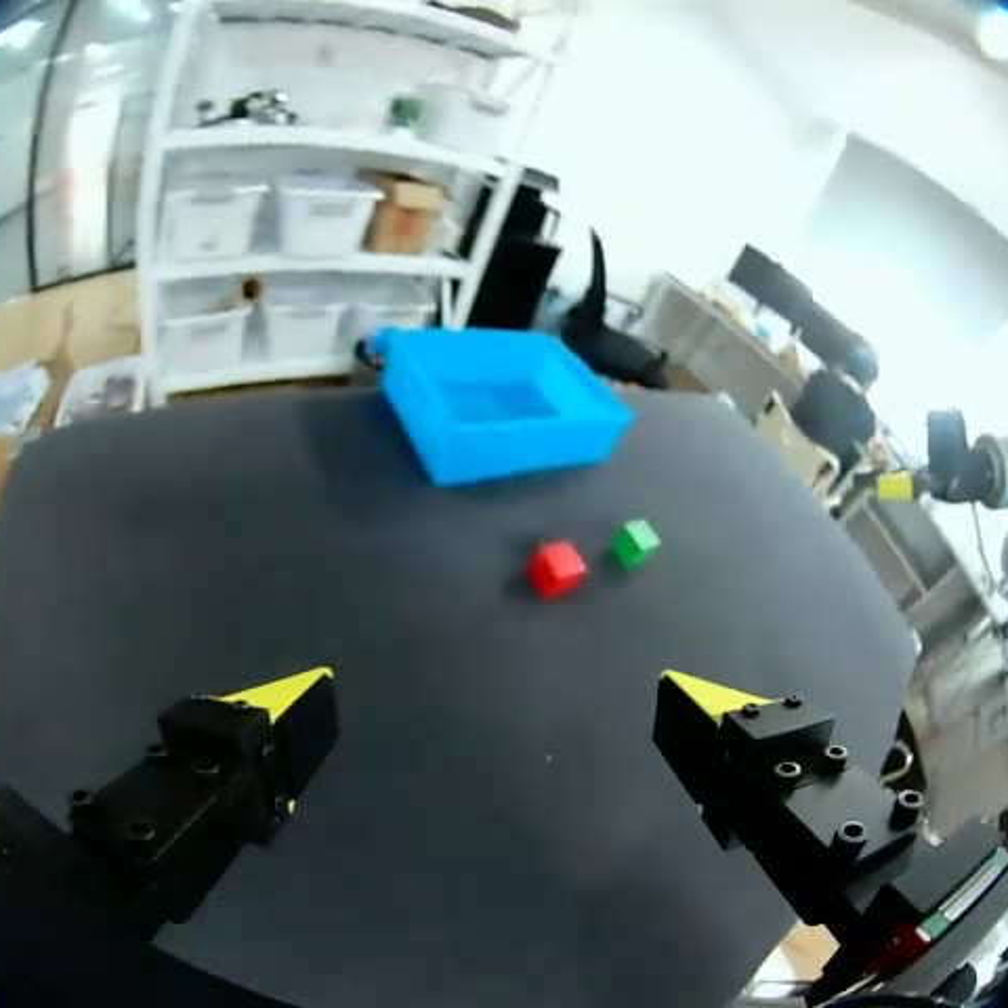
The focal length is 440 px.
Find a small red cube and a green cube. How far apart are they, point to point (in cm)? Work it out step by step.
Small red cube: at (557, 568), depth ≈ 33.6 cm
Green cube: at (637, 540), depth ≈ 39.0 cm
Offset across the image ≈ 8.3 cm
Depth offset = 39.0 - 33.6 = 5.4 cm
Total distance = sqrt(offset across the image^2 + depth offset^2) = sqrt(8.3^2 + 5.4^2) = 9.9 cm
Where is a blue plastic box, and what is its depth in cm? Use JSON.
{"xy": [492, 404], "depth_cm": 50.8}
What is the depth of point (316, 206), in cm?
94.6
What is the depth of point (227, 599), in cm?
25.1
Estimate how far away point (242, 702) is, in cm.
7.8
